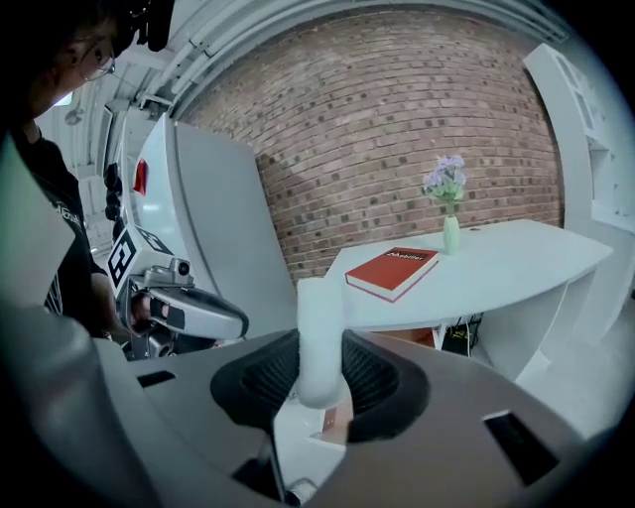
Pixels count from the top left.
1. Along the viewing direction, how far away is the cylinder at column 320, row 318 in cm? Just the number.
9.5
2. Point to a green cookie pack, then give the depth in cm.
Can't see any green cookie pack.
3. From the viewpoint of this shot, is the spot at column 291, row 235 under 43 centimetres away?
No.
